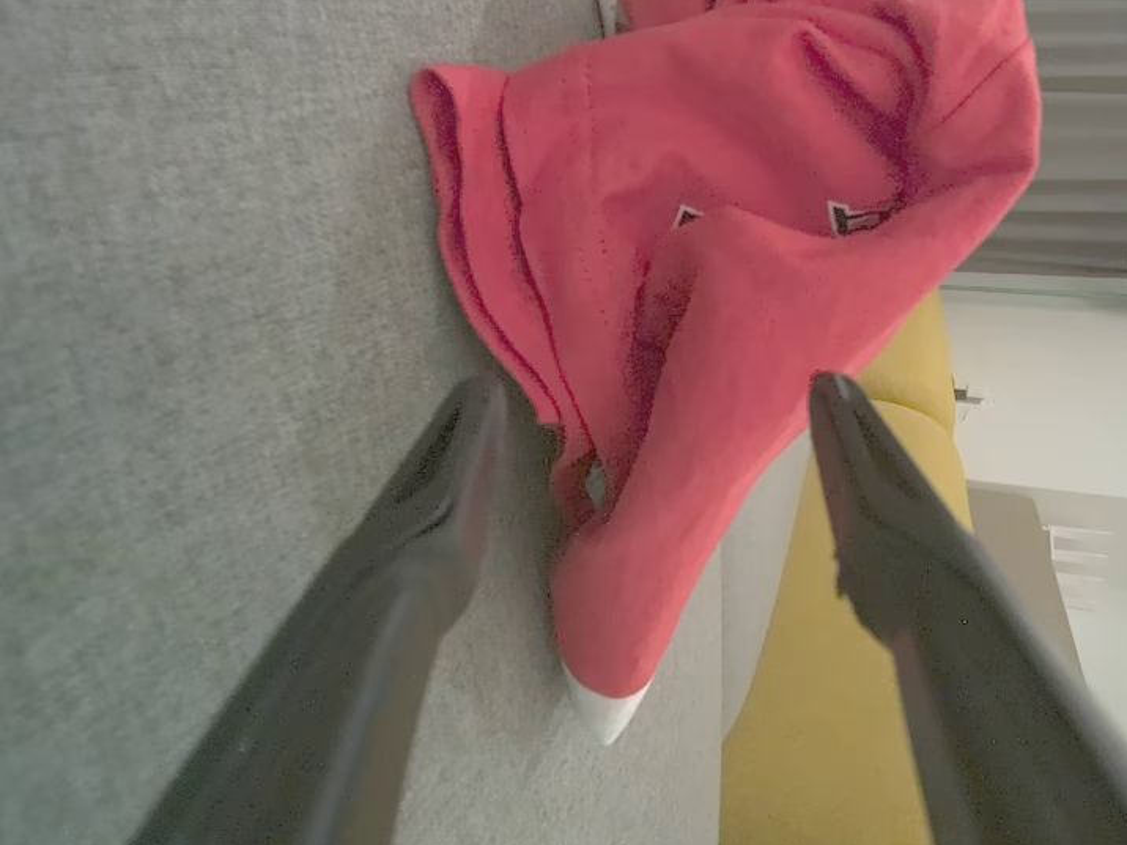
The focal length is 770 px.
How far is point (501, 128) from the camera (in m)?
0.154
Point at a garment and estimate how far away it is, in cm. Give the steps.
Location: (750, 169)
Opposite edges: (412, 97), (856, 373)
Size in pixels = √((856 - 412)² + (373 - 97)²) = 523 px
Actual size ≈ 9.6 cm
Depth = focal length × actual size / size in pixels = 770 × 9.6 / 523 = 14.1 cm
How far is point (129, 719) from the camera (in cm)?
10.0
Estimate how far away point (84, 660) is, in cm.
9.4
